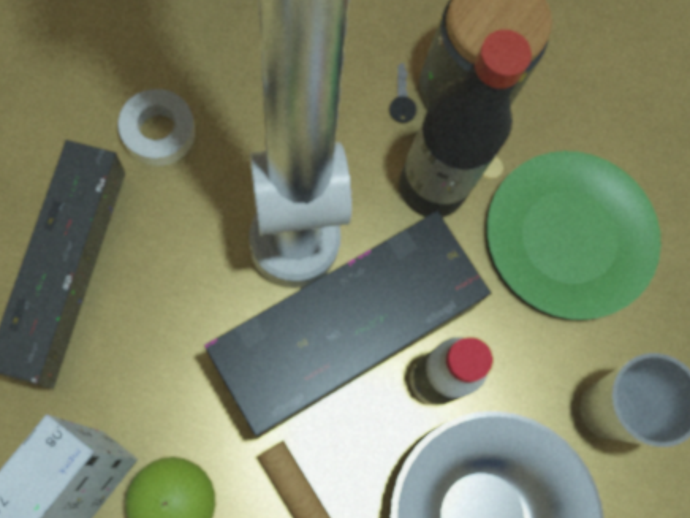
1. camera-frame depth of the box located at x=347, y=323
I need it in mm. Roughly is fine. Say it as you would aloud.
Six hundred sixteen millimetres.
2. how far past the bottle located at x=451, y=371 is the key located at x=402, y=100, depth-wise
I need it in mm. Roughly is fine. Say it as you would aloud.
One hundred seventy-three millimetres.
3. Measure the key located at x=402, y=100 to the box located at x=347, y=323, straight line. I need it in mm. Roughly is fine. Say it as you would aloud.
Two hundred twenty-eight millimetres.
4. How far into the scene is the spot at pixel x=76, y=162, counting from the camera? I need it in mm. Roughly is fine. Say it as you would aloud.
Six hundred fifty-two millimetres.
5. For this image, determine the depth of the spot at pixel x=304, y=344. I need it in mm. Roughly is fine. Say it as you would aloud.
Six hundred ten millimetres.
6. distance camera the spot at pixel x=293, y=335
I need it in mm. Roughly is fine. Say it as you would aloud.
Six hundred eleven millimetres.
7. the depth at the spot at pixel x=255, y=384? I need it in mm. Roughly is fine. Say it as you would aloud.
Five hundred ninety-nine millimetres.
